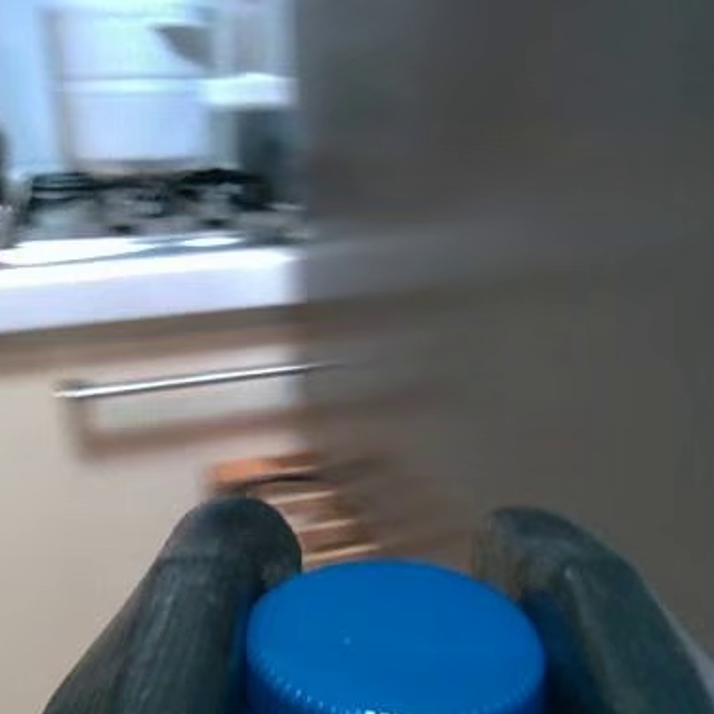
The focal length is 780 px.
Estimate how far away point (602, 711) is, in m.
0.062
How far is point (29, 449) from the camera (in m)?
0.585
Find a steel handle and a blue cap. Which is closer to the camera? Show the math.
Steel handle: at (75, 390), depth ≈ 56.9 cm
Blue cap: at (398, 672), depth ≈ 6.7 cm
Comparison: 6.7 < 56.9
Closer: blue cap
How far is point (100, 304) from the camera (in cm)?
53.5
